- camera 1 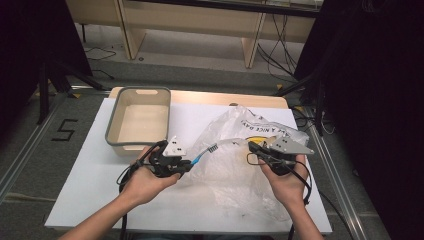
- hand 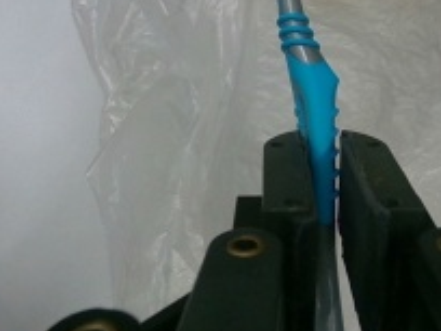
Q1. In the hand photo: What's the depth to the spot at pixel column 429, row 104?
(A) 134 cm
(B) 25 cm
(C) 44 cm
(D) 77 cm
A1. (B) 25 cm

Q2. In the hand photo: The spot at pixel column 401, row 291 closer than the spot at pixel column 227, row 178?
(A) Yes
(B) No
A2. (A) Yes

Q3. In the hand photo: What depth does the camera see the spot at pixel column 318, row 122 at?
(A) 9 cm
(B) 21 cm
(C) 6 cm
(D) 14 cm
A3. (A) 9 cm

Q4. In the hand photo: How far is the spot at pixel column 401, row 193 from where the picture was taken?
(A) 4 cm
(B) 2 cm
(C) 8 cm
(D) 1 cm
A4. (C) 8 cm

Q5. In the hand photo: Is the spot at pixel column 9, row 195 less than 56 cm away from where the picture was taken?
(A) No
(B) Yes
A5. (B) Yes

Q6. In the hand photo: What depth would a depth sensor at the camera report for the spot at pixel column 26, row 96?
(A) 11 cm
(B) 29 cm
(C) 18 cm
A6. (B) 29 cm

